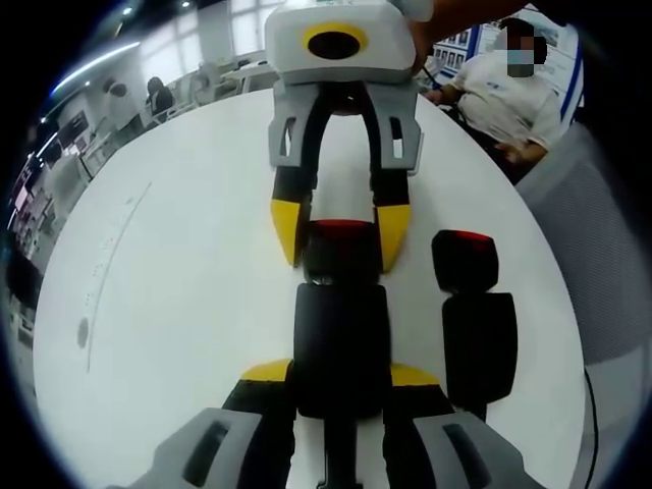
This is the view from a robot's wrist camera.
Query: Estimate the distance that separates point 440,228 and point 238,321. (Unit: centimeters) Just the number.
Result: 19.0
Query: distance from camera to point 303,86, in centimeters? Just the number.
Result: 11.1
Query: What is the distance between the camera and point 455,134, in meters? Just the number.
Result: 0.311
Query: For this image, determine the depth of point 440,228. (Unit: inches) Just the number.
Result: 7.3
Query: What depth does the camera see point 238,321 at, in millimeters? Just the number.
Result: 141
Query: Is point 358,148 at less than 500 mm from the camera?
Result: Yes
